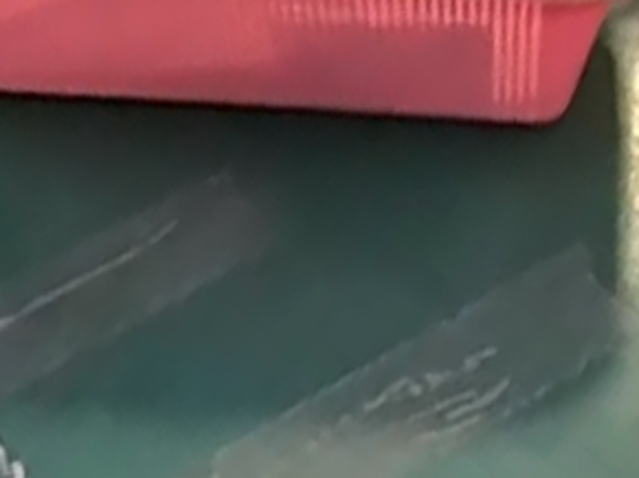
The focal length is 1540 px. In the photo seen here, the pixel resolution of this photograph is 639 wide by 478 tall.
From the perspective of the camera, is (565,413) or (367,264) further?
(367,264)

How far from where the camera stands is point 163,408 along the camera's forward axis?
1.495 feet

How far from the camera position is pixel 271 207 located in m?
0.52

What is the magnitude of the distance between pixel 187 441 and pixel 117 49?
0.537ft

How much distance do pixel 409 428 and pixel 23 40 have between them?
208mm

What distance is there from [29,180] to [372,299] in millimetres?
131

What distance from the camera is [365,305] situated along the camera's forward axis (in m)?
0.49

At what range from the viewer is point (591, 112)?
22.40 inches

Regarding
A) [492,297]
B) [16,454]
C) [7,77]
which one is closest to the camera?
[16,454]

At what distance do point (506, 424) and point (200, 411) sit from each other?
8.9 cm

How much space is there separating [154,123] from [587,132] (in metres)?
0.16

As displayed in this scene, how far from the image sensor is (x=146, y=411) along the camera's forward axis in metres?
0.46

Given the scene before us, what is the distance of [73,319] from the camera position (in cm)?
48.4

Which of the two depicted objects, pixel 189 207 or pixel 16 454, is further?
pixel 189 207

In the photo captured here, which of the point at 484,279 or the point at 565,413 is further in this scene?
the point at 484,279

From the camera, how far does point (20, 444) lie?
0.44 m

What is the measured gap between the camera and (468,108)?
0.54 m

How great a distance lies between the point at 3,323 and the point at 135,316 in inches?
1.57

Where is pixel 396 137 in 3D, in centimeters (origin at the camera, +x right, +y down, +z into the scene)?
(2.8, -3.7, 55.0)

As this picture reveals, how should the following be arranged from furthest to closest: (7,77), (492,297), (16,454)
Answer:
1. (7,77)
2. (492,297)
3. (16,454)

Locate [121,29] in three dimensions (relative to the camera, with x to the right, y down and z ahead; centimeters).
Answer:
(-6.8, -7.3, 53.8)

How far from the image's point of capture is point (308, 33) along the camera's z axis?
0.52 metres

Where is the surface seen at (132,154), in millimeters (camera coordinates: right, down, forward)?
(-65, -30, 544)
